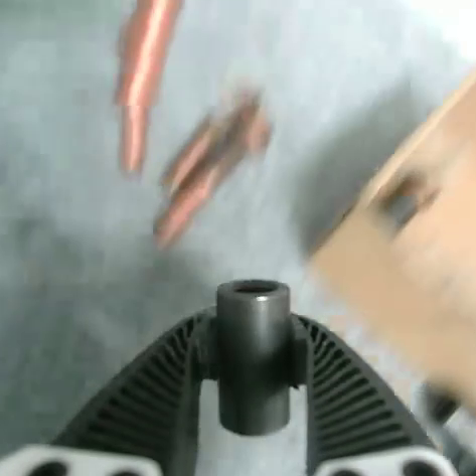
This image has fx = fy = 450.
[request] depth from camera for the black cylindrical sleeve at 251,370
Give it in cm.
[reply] The camera is 11.1 centimetres from the black cylindrical sleeve at 251,370.
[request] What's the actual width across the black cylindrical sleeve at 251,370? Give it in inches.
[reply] roughly 0.7 inches
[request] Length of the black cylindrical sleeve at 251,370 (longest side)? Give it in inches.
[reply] Roughly 1.5 inches.
